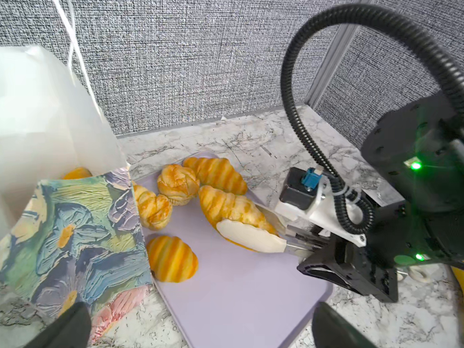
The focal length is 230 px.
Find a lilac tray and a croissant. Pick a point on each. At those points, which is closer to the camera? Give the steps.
Lilac tray: at (241, 309), depth ~ 36.2 cm
Croissant: at (214, 170), depth ~ 48.1 cm
Compare the depths: 36.2 < 48.1
Closer: lilac tray
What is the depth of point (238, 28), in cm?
55.8
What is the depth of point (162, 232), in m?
0.423
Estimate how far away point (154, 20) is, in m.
0.467
